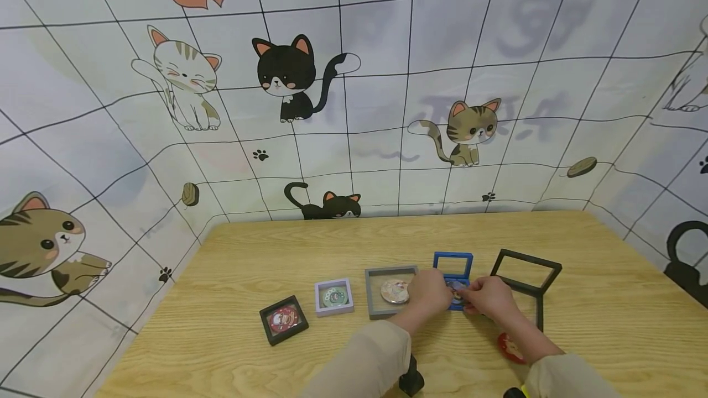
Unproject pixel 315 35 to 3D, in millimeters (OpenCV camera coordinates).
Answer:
(-57, -306, 439)

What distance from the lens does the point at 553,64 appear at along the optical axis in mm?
487

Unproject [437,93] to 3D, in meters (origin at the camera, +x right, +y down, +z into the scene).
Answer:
(0.170, -0.231, 0.511)

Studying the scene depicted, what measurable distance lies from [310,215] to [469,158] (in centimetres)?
43.7

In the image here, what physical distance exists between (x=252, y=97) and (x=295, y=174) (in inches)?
8.18

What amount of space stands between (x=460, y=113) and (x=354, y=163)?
0.828 ft

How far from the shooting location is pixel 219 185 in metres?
0.655

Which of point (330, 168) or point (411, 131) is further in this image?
point (330, 168)

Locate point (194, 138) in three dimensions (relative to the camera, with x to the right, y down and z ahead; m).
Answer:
(-0.327, -0.145, 0.555)

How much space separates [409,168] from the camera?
63.4 centimetres

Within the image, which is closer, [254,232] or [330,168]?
[330,168]

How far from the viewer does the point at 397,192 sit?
684mm

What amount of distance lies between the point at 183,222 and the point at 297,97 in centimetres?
40.2

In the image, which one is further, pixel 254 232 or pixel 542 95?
pixel 254 232

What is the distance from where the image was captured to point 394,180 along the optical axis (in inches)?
25.95

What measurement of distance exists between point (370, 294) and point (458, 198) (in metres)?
0.371

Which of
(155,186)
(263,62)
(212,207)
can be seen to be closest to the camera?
(263,62)

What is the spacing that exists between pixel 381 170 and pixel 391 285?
29.5 cm

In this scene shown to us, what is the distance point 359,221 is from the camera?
0.715 meters

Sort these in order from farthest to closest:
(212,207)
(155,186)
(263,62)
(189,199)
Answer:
(212,207)
(189,199)
(155,186)
(263,62)

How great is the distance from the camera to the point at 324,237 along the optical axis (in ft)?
2.180

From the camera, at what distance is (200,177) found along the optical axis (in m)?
0.632

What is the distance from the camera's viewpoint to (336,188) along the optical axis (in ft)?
2.224
